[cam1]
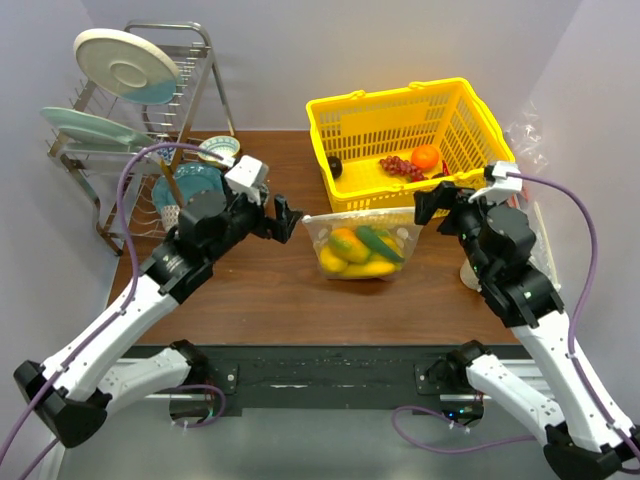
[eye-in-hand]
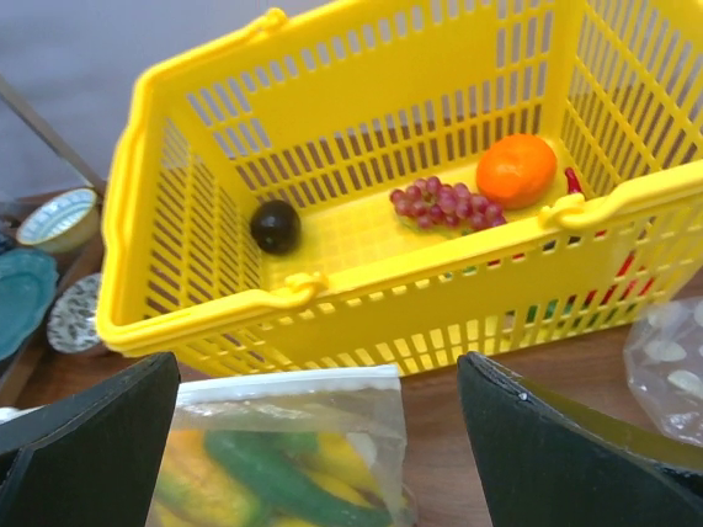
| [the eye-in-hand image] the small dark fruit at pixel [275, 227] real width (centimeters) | 6.0 |
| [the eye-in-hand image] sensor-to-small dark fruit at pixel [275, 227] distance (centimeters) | 57.2 |
